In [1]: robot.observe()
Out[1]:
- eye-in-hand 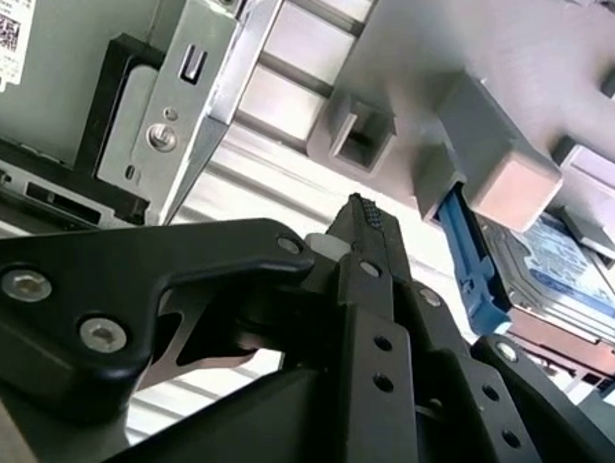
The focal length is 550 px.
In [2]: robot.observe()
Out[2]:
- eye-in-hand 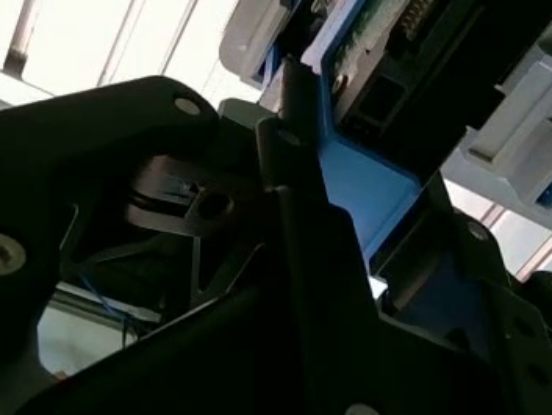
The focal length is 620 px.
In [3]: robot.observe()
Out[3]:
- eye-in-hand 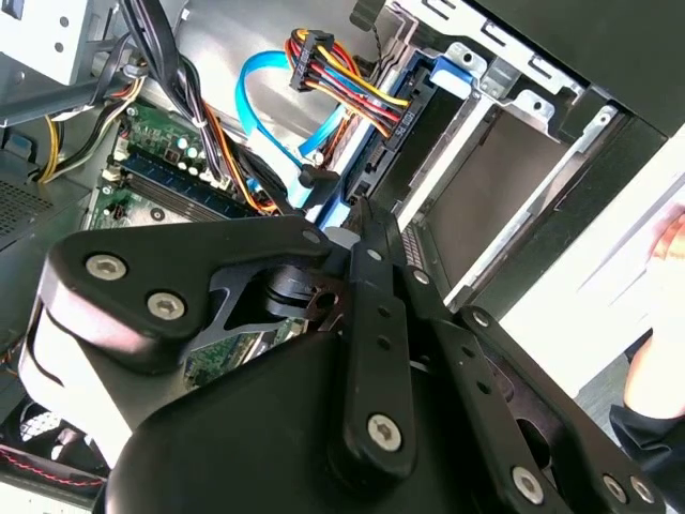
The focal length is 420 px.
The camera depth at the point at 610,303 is 408mm.
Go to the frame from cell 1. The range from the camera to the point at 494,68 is 320mm.
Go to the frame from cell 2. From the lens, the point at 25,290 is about 67mm away.
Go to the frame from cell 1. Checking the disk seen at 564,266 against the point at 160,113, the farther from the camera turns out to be the disk seen at 564,266.
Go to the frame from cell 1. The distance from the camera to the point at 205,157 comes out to 296mm.
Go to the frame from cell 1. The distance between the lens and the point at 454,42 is 317mm.
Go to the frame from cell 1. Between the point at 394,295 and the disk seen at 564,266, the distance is 197mm.
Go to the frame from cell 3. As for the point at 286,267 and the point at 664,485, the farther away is the point at 664,485.
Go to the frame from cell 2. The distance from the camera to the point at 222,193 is 107mm.
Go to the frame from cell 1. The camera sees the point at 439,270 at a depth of 396mm.
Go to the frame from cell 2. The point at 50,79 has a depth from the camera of 280mm.
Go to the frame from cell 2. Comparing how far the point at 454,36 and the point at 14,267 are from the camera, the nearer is the point at 14,267.
